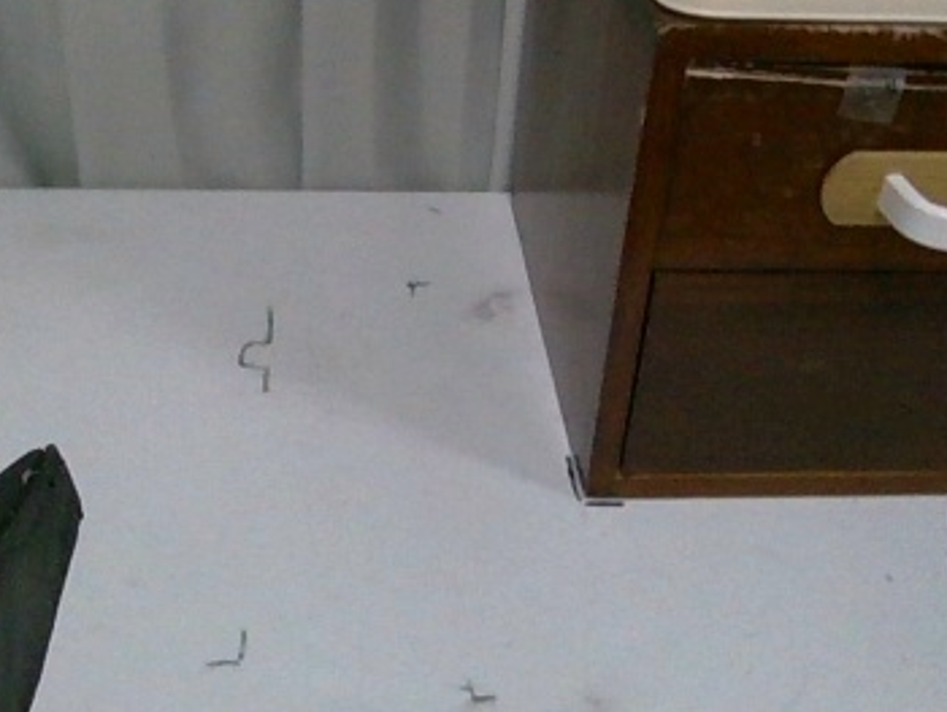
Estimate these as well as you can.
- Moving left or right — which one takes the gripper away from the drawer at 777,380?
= left
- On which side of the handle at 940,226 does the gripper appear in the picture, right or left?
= left
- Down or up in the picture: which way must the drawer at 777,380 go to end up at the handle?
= up
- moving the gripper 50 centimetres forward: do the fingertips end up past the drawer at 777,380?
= Yes
